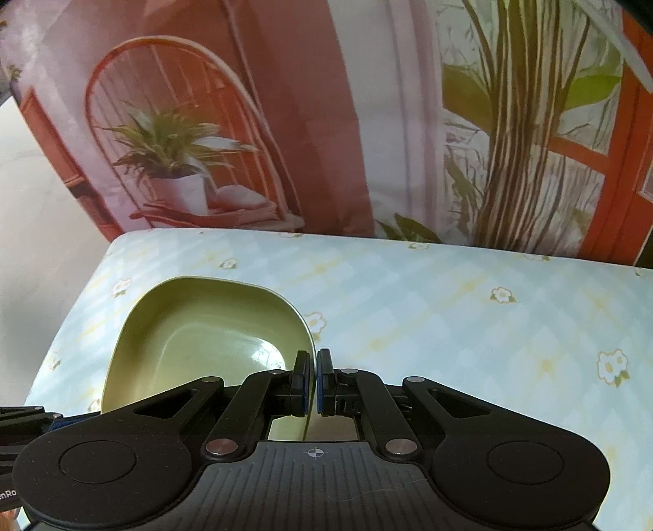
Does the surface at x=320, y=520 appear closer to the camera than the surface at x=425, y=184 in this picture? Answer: Yes
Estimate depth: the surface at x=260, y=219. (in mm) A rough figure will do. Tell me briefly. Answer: 482 millimetres or so.
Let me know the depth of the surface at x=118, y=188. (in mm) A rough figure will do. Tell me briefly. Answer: The depth is 560 millimetres.
